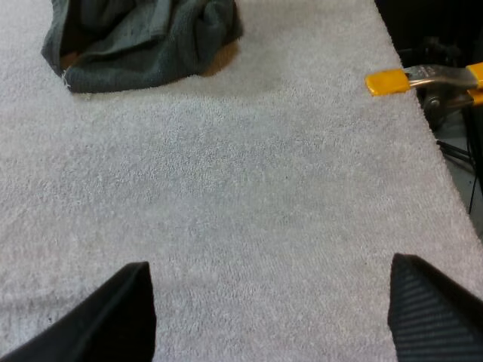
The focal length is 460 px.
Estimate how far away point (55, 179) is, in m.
0.381
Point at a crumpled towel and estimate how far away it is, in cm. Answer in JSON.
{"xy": [139, 38], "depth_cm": 41.7}
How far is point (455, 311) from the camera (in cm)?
8.5
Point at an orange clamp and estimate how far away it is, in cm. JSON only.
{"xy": [418, 79], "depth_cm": 39.5}
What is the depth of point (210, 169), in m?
0.364
